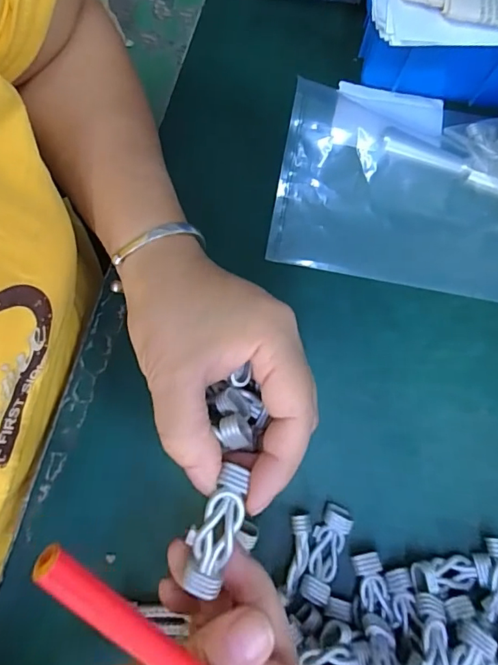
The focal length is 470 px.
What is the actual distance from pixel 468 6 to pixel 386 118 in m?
0.087

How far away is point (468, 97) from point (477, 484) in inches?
9.82

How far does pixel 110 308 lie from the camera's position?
0.311 m

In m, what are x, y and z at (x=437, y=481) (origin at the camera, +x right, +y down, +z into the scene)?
(0.108, 0.077, 0.306)

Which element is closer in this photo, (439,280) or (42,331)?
(42,331)

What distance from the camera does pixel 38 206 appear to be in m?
0.196

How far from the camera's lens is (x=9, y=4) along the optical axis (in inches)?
6.50

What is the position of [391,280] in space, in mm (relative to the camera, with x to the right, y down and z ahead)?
(93, -39, 311)

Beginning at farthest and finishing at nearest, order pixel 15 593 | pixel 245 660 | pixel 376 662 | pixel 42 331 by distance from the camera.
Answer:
pixel 15 593
pixel 376 662
pixel 42 331
pixel 245 660

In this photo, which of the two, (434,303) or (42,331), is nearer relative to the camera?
(42,331)

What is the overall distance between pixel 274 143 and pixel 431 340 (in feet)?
0.532

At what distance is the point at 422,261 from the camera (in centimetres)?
30.9

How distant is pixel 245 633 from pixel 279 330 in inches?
4.08

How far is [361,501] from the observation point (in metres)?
0.305

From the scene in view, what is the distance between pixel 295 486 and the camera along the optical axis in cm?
30.6

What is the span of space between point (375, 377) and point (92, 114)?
0.750ft

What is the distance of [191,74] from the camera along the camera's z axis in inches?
11.99

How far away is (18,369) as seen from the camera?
217 mm

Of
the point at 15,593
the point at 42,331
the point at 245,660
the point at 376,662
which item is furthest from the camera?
the point at 15,593

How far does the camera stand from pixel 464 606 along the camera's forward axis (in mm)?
289

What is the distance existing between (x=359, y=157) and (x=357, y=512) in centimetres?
21.4

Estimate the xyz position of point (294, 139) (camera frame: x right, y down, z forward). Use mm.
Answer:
(32, -134, 299)
